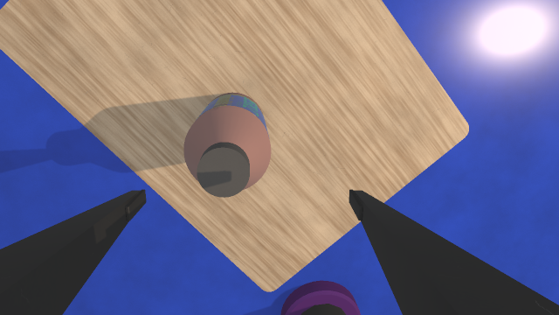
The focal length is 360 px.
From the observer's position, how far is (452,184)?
384 millimetres

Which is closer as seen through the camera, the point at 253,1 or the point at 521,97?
the point at 253,1

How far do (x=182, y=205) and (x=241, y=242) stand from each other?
7.4 centimetres

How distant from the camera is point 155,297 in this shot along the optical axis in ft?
1.287

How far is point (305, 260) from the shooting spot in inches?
15.53

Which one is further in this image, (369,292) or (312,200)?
(369,292)

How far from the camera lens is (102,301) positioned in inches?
15.28

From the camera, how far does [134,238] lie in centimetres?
37.1

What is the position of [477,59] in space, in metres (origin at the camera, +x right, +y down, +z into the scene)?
(0.194, -0.095, 0.349)

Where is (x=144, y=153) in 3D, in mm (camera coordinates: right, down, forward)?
(-131, -4, 346)

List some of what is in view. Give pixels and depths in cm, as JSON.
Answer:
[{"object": "bottle", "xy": [228, 137], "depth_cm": 21.9}]

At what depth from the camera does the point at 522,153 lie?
15.01 inches

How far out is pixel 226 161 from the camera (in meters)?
0.201

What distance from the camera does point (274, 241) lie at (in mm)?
385

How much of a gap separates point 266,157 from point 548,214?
0.359 metres

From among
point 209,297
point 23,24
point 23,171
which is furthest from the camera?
point 209,297

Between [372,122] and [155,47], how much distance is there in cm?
21.8

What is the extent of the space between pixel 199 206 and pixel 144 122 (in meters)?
0.099
